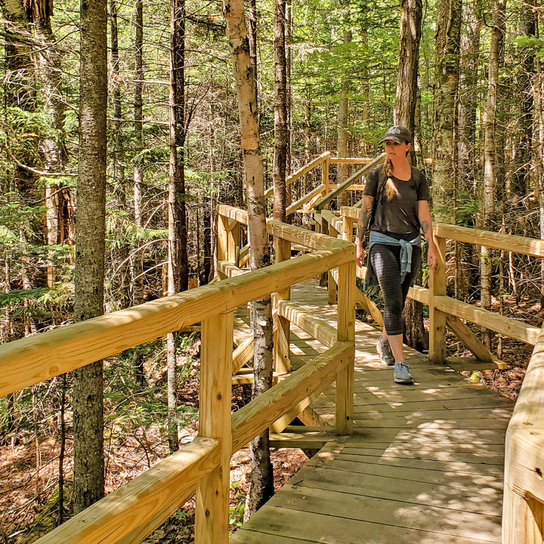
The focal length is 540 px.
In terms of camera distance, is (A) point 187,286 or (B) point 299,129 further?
(B) point 299,129

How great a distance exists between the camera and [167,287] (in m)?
10.9

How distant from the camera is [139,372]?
8.12 meters

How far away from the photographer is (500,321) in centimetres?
453

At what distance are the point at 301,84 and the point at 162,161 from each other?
8.34 m

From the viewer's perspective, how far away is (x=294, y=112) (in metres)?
20.7

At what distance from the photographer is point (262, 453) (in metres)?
4.22

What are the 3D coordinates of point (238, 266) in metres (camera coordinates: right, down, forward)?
(-0.49, -0.08, 7.85)

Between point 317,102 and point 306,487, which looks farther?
point 317,102

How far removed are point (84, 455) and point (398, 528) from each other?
10.1 feet

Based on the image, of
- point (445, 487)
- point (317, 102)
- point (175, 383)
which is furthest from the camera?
point (317, 102)

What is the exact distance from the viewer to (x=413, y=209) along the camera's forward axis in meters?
4.75

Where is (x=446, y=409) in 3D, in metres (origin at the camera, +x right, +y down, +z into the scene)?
(1.44, 1.14, 4.46)

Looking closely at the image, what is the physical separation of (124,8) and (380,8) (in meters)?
6.56

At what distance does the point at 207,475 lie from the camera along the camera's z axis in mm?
2338

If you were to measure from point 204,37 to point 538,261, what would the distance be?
8.28 meters

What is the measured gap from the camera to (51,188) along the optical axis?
32.7 ft

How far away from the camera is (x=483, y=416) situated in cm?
431

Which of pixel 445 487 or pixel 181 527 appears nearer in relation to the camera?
pixel 445 487

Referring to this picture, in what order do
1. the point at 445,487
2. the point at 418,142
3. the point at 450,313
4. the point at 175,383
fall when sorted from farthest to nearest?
the point at 418,142 > the point at 175,383 > the point at 450,313 > the point at 445,487

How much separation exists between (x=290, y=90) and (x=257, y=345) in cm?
1188

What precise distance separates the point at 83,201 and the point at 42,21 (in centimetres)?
464

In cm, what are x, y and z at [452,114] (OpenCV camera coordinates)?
(295, -257, 880)
